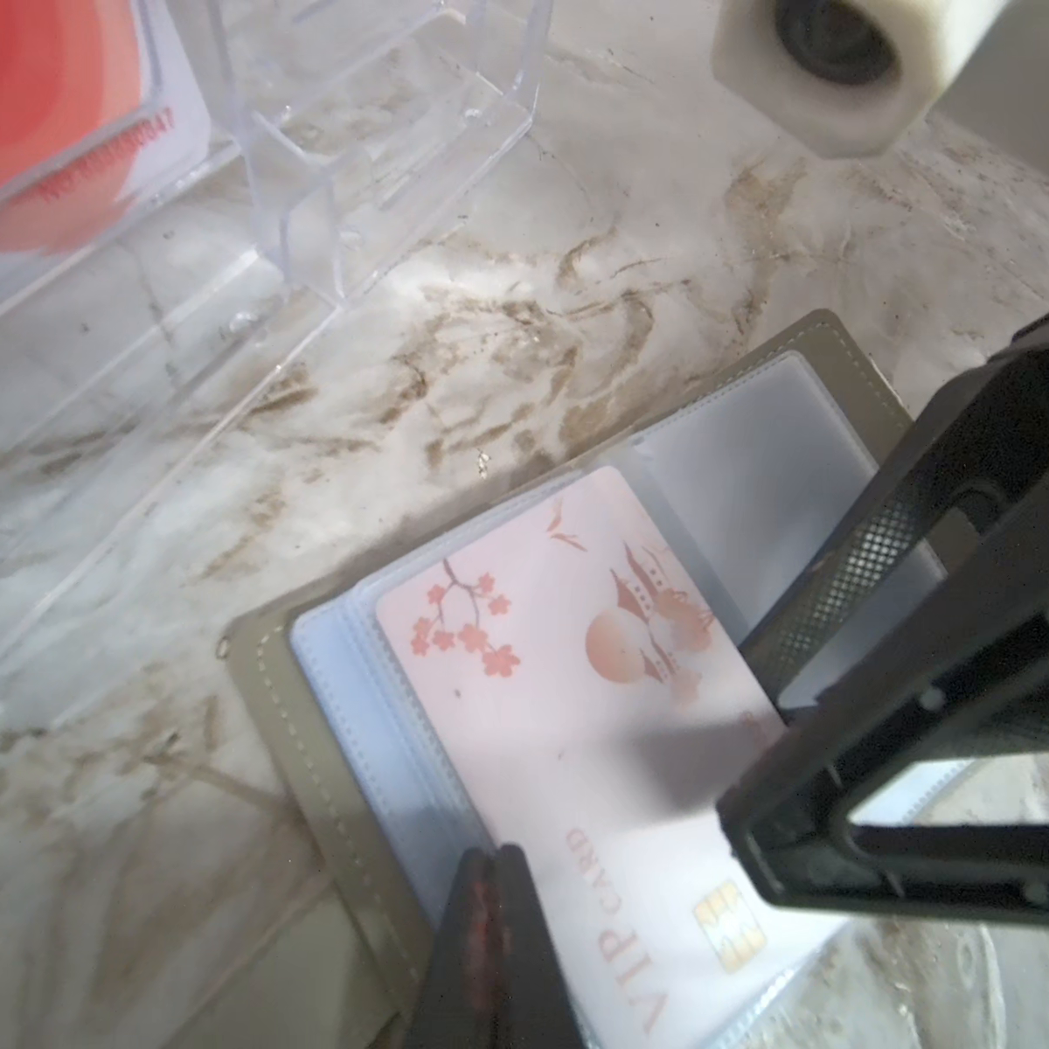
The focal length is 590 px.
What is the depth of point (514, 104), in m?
0.178
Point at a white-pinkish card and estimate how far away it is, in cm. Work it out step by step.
Position in the image: (592, 697)
Endpoints: (493, 839), (764, 696)
Span in pixels = √((764 - 493)² + (839 - 696)²) = 306 px
True span ≈ 5.3 cm
Depth = focal length × true span / span in pixels = 590 × 5.3 / 306 = 10.2 cm
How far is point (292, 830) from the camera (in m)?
0.096
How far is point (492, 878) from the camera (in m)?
0.087
